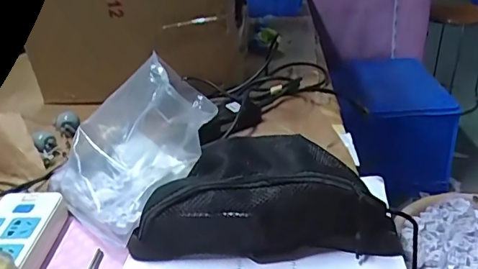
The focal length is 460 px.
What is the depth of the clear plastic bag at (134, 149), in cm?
61.0
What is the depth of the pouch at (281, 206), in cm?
52.0
